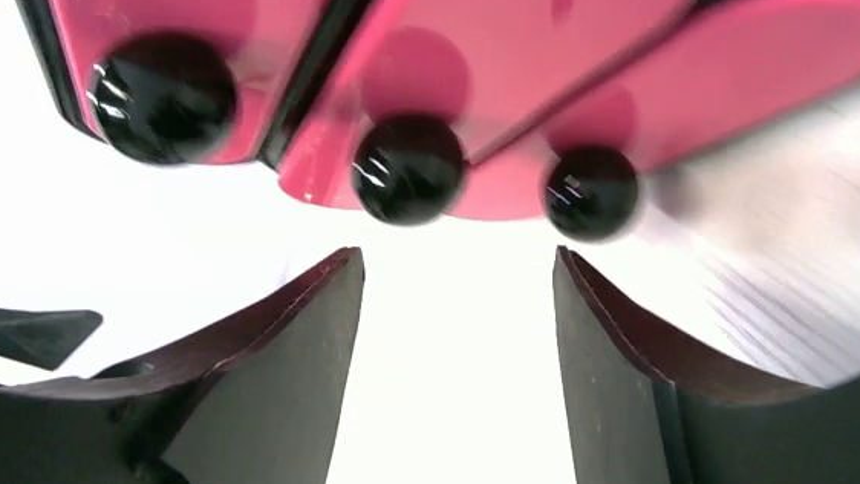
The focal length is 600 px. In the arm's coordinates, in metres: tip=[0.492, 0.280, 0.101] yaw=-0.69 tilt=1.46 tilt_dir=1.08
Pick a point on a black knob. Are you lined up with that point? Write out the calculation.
Black knob: pixel (164, 94)
Where the gripper would land, going straight down: (679, 304)
Offset right in the image: about 0.007 m, after correcting for the viewing angle (in raw pixels, the point is left of the landing spot)
Offset up in the image: about 0.021 m
Image right, in the arm's axes = (cos(yaw), sin(yaw)) = (cos(-0.69), sin(-0.69)) = (0.771, -0.637)
Image up, in the arm's axes = (-sin(yaw), cos(yaw)) = (0.637, 0.771)
Move = offset right * image right + offset up * image up = 0.007 * (0.771, -0.637) + 0.021 * (0.637, 0.771) = (0.019, 0.012) m
Goal = tip + move = (0.492, 0.280) + (0.019, 0.012) = (0.511, 0.292) m
Length of the move = sqrt(0.019^2 + 0.012^2) = 0.022 m
Lined up (within 0.02 m)? 0.022 >= 0.02, so no
